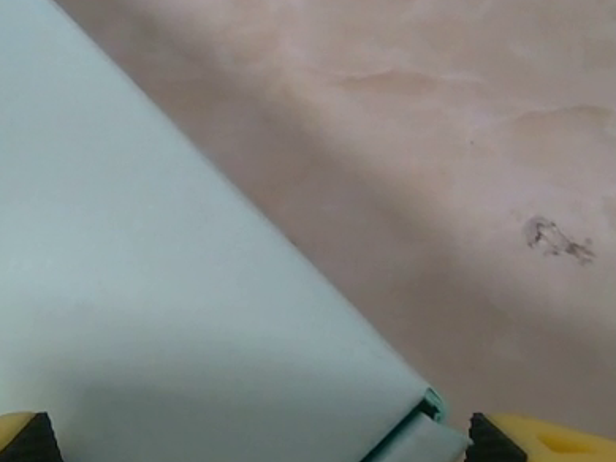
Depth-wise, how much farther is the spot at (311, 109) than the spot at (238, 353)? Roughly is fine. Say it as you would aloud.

fifty-three millimetres

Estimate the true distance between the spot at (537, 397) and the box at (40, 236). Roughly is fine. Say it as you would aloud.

ninety-six millimetres

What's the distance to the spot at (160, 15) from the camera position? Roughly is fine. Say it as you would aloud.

one hundred sixty-two millimetres

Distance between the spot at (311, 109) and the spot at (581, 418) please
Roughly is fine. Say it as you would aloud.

eighty-five millimetres

